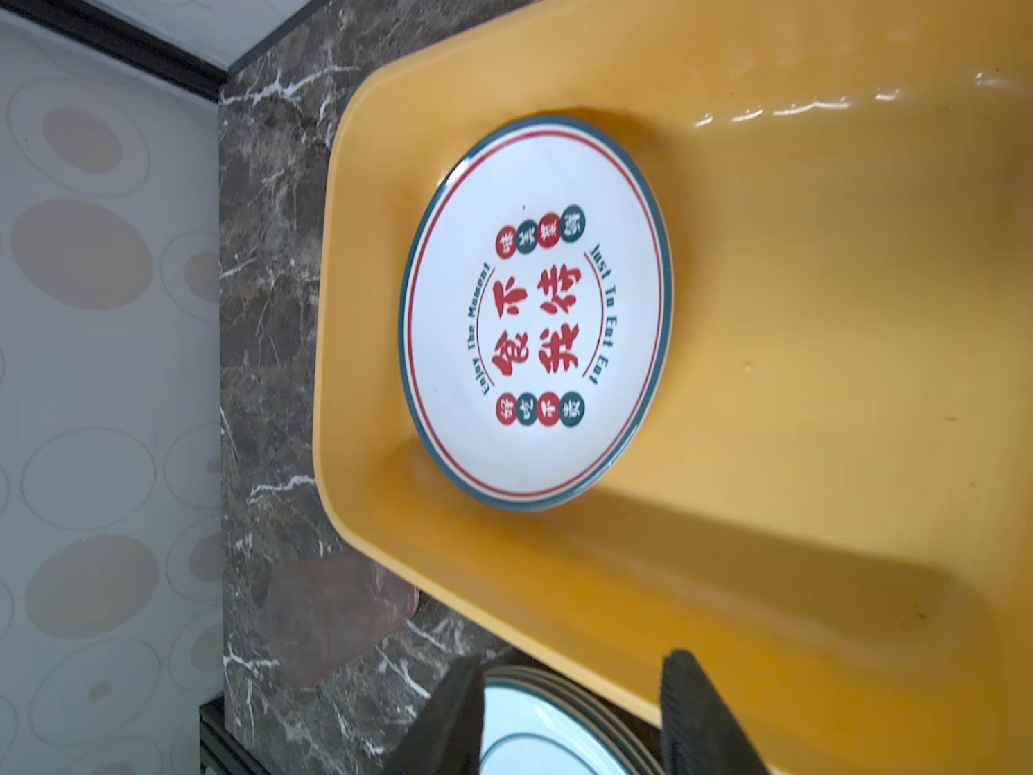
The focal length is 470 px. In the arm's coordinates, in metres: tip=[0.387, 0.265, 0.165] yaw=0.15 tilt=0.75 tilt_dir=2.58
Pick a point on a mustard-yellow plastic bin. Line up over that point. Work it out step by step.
Mustard-yellow plastic bin: pixel (890, 512)
Where the gripper would land: (752, 528)
Error right in the picture: about 0.052 m
Error up in the picture: about 0.013 m
Picture right, in the arm's axes = (cos(yaw), sin(yaw)) = (cos(0.15), sin(0.15)) = (0.989, 0.149)
Picture up, in the arm's axes = (-sin(yaw), cos(yaw)) = (-0.149, 0.989)
Move = error right * picture right + error up * picture up = 0.052 * (0.989, 0.149) + 0.013 * (-0.149, 0.989) = (0.049, 0.021) m
New position = tip + move = (0.387, 0.265) + (0.049, 0.021) = (0.436, 0.286) m
Distance to move = sqrt(0.049^2 + 0.021^2) = 0.053 m
Lined up before the move (within 0.02 m)? 0.053 >= 0.02, so no
